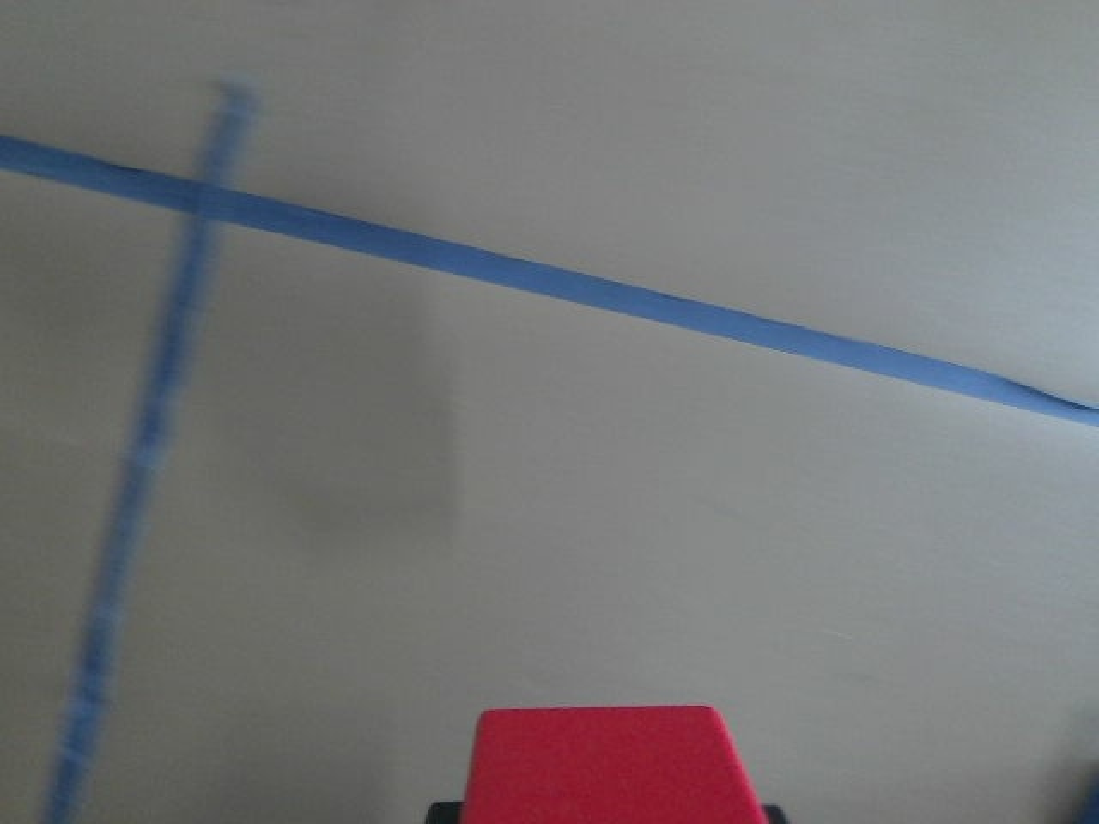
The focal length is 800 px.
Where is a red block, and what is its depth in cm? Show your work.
Pixel: (593, 764)
Opposite edges: (473, 764), (740, 764)
Size in pixels = 740 - 473 = 267 px
Actual size ≈ 5.0 cm
Depth = focal length · actual size / size in pixels = 800 · 5.0 / 267 = 15.0 cm
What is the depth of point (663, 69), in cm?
24.9
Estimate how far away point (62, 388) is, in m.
0.229
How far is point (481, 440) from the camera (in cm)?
24.9
